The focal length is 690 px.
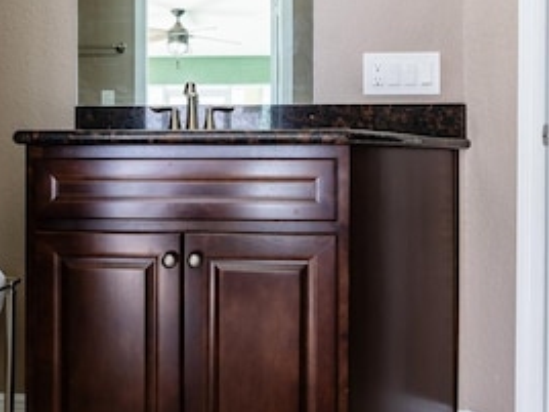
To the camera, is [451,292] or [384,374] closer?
[384,374]

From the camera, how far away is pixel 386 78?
6.51ft

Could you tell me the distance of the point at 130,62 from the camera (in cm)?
196

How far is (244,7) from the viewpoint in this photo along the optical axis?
198 centimetres

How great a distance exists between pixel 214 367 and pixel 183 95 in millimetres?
843

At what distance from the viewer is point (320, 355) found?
1.43 metres

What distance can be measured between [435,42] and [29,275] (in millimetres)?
1269

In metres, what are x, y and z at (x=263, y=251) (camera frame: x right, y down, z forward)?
(-0.03, 0.09, 1.42)

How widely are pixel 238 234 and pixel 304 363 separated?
0.94 ft

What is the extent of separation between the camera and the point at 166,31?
1.97m

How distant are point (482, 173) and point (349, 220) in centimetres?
67

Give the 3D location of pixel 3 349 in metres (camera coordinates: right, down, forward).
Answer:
(-0.80, 0.42, 1.96)

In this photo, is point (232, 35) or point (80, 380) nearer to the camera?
point (80, 380)

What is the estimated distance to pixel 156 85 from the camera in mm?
1961

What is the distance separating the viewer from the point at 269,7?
1.98 m

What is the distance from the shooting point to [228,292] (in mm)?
1417

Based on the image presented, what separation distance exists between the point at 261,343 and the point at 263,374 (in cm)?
6

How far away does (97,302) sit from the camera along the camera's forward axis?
141 centimetres

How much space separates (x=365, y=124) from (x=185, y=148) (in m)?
0.73

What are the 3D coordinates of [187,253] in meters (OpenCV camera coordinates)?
(-0.18, 0.10, 1.41)

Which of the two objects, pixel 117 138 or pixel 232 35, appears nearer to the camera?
pixel 117 138
